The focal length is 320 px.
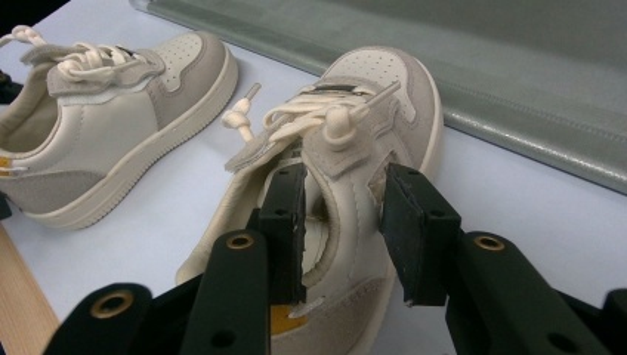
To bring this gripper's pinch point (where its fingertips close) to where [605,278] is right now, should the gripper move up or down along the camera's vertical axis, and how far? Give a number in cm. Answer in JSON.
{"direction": "down", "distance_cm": 3.2}

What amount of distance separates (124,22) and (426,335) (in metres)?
0.387

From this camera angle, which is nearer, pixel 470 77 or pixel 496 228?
pixel 496 228

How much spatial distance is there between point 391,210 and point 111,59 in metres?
0.191

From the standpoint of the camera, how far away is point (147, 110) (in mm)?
198

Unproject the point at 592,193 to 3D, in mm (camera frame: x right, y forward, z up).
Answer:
(128, 146, -7)

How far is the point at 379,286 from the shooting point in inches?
4.14

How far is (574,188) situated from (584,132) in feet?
0.103

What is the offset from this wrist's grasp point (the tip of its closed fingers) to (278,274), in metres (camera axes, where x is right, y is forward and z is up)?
(-0.017, -0.036, -0.015)

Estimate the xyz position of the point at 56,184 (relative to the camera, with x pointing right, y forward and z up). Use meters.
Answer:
(-0.144, 0.179, -0.003)

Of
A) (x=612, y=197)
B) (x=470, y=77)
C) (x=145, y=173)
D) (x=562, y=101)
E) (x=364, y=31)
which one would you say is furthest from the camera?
(x=364, y=31)

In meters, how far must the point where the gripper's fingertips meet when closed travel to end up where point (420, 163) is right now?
0.064

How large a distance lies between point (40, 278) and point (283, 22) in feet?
0.797

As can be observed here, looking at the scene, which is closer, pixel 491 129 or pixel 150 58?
pixel 491 129

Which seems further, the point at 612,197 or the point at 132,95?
the point at 132,95

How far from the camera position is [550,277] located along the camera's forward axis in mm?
132

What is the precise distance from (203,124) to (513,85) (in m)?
0.195

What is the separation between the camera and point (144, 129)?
202 millimetres

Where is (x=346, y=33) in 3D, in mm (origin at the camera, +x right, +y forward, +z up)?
(26, 238, 108)

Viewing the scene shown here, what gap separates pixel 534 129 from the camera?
0.163 metres

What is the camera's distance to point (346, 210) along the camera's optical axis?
0.314 ft

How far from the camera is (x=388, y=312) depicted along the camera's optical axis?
13.8 centimetres

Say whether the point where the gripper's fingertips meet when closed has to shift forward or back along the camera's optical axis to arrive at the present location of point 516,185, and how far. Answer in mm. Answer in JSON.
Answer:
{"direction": "forward", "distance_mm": 43}

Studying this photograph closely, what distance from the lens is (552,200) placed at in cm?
14.8

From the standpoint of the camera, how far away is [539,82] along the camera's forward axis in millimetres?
179

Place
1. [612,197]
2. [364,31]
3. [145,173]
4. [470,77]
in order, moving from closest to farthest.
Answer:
[612,197] → [470,77] → [145,173] → [364,31]

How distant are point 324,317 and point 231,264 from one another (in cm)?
4.3
